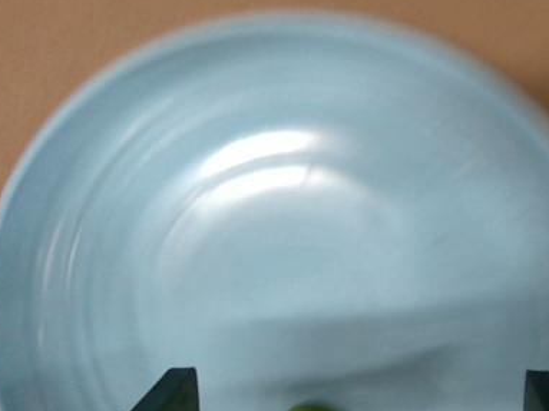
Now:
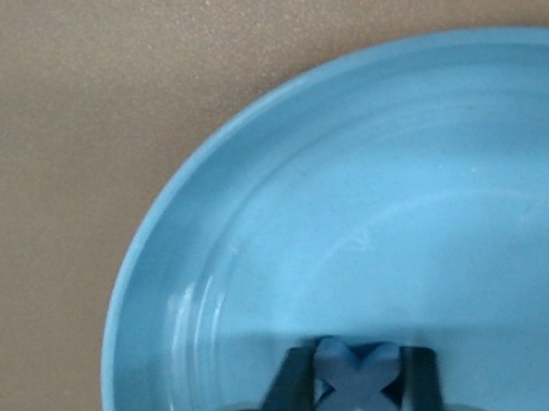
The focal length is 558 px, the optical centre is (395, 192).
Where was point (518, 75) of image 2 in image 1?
[260, 56]
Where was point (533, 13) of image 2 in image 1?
[285, 12]
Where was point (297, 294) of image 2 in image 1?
[145, 271]
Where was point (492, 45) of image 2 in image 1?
[221, 34]
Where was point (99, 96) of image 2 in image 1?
out of view
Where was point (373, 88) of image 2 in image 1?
[154, 86]
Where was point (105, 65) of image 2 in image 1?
out of view
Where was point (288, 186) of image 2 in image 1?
[118, 180]
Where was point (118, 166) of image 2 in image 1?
out of view
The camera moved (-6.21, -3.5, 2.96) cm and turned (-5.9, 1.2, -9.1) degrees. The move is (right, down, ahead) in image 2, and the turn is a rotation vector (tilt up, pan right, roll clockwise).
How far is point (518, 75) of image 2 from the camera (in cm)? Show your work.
In image 1: (260, 56)
Lens distortion: small
Corrected for the turn = (260, 56) rotated by (5.9, -1.2, 9.1) degrees = (272, -29)
Disparity in x = 272 − 518 = -246 px
Pixels from centre = 272 − 395 = -123 px
Depth = (focal length × move right − pixels from centre × move ahead) ÷ disparity = (558 × (-6.21) − (-123) × 2.96) ÷ (-246) = (-3465.18 − (-364.08)) ÷ (-246) = -3101.1 ÷ (-246) = 12.6 cm
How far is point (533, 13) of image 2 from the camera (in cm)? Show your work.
In image 1: (285, 12)
Lens distortion: small
Corrected for the turn = (285, 12) rotated by (5.9, -1.2, 9.1) degrees = (304, -72)
Disparity in x = 304 − 533 = -229 px
Pixels from centre = 304 − 395 = -91 px
Depth = (focal length × move right − pixels from centre × move ahead) ÷ disparity = (558 × (-6.21) − (-91) × 2.96) ÷ (-229) = (-3465.18 − (-269.36)) ÷ (-229) = -3195.82 ÷ (-229) = 14.0 cm
